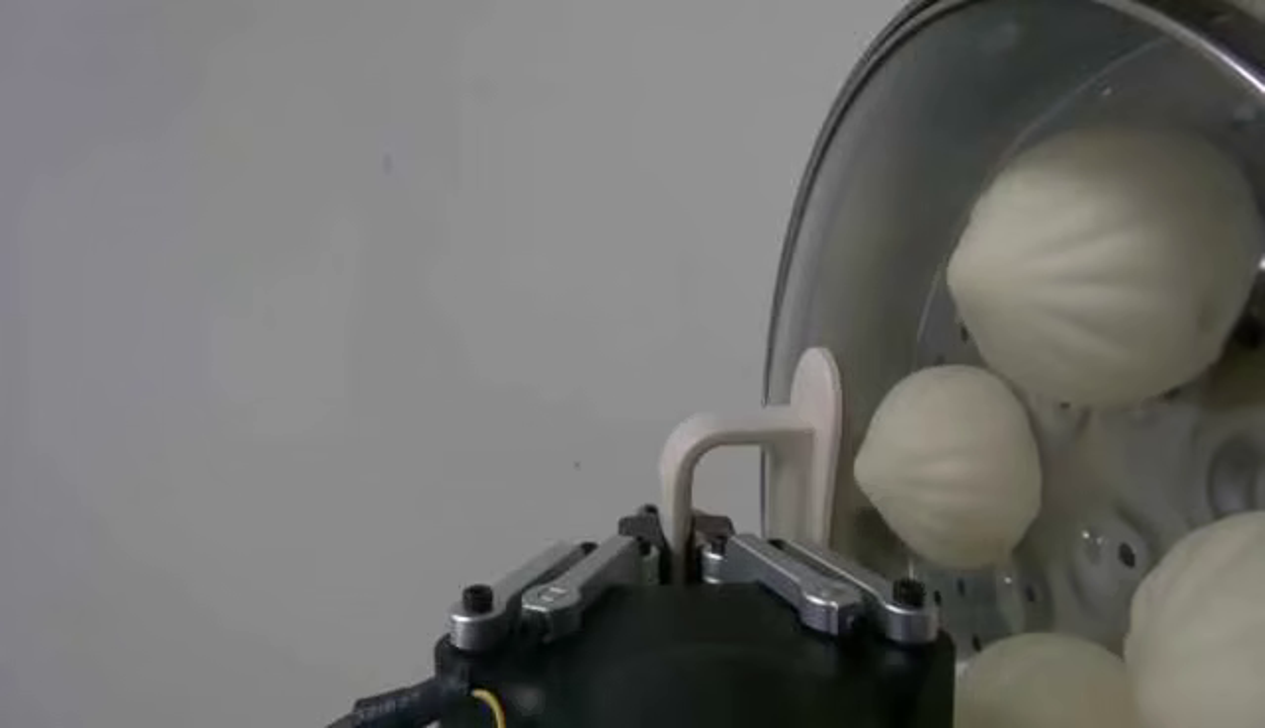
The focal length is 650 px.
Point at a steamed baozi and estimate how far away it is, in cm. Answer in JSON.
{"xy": [945, 469], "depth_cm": 22.8}
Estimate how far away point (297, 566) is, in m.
0.52
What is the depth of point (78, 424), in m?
0.49
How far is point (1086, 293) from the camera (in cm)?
15.7
